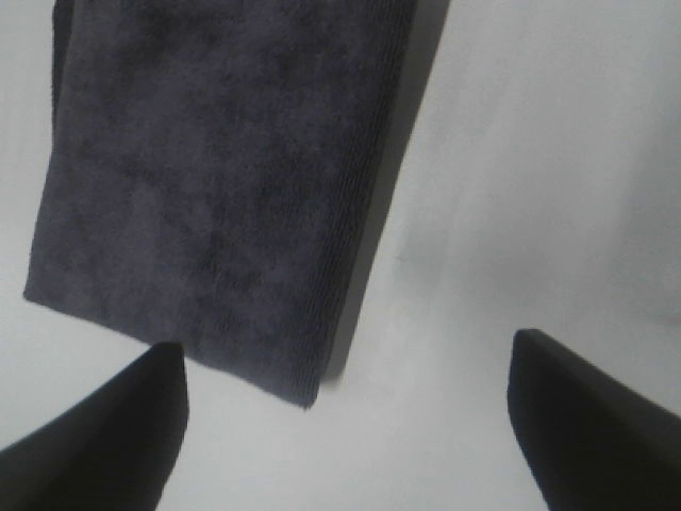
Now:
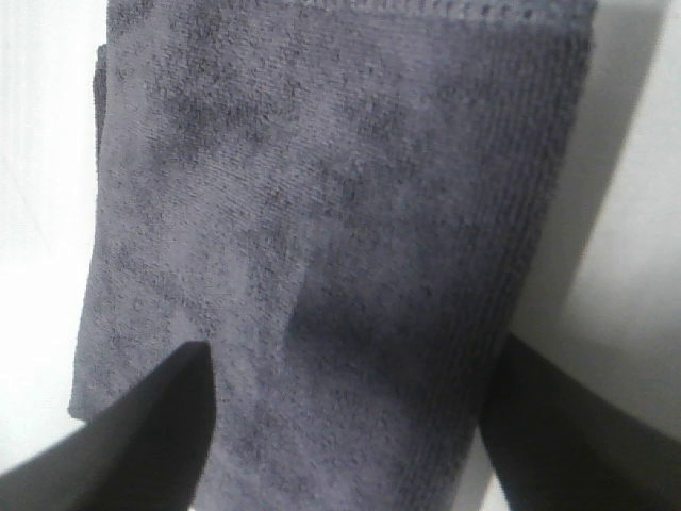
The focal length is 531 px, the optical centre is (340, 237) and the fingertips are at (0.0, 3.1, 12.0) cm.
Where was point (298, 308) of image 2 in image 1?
[246, 154]
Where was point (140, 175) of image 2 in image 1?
[108, 76]
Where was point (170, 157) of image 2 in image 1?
[137, 58]
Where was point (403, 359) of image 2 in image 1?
[324, 163]
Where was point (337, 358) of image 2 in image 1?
[276, 180]
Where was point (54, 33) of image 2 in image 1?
out of view
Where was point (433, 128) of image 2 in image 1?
[340, 12]
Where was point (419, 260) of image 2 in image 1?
[332, 101]
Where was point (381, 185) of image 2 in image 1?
[306, 57]
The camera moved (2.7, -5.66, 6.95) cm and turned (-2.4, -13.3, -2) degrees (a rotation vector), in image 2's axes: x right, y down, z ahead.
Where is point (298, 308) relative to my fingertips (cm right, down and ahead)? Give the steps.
Match in image 1: (246, 154)
Lens distortion: small
With the camera's turn undone = (246, 154) rotated by (2.4, 13.3, 2) degrees = (373, 131)
Shift in y = 131 - 308 = -177 px
Pixels from centre = 131 - 237 = -106 px
Depth = (focal length * move down - pixels from centre * move ahead) / shift = (531 * (-5.66) - (-106) * 6.95) / (-177) = (-3005.46 - (-736.7)) / (-177) = -2268.76 / (-177) = 12.8 cm
Right of the camera = (x - centre x) * depth / focal length = (298 - 340) * 12.8 / 531 = -1.0 cm
Down from the camera = (y - centre y) * depth / focal length = (308 - 237) * 12.8 / 531 = 1.7 cm
From the fingertips = (right, down, depth) - fingertips = (-1.0, 1.7, 12.8) - (0.0, 3.1, 12.0) = (-1.0, -1.4, 0.8) cm
Would the fingertips close on that exact spot? maybe
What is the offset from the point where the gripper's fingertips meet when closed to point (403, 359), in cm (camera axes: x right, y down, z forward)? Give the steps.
Match in image 1: (324, 163)
Lens distortion: small
With the camera's turn undone = (324, 163) rotated by (2.4, 13.3, 2) degrees = (452, 140)
Shift in y = 140 - 359 = -219 px
Pixels from centre = 140 - 237 = -97 px
Depth = (focal length * move down - pixels from centre * move ahead) / shift = (531 * (-5.66) - (-97) * 6.95) / (-219) = (-3005.46 - (-674.15)) / (-219) = -2331.31 / (-219) = 10.6 cm
Right of the camera = (x - centre x) * depth / focal length = (403 - 340) * 10.6 / 531 = 1.3 cm
Down from the camera = (y - centre y) * depth / focal length = (359 - 237) * 10.6 / 531 = 2.4 cm
From the fingertips = (right, down, depth) - fingertips = (1.3, 2.4, 10.6) - (0.0, 3.1, 12.0) = (1.3, -0.7, -1.4) cm
Would the fingertips close on that exact spot? maybe
